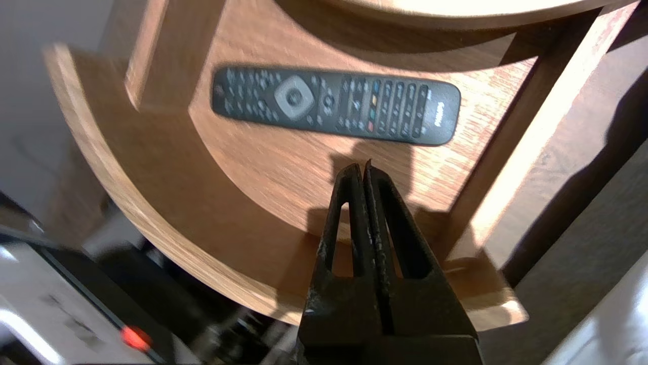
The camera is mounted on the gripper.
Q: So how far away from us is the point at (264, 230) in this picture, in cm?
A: 27.4cm.
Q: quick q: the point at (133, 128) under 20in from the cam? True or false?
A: True.
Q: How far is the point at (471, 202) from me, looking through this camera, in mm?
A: 230mm.
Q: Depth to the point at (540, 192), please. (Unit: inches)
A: 26.9in.
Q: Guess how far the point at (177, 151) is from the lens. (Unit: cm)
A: 27.8cm.
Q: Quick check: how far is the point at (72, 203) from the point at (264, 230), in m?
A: 1.044m.
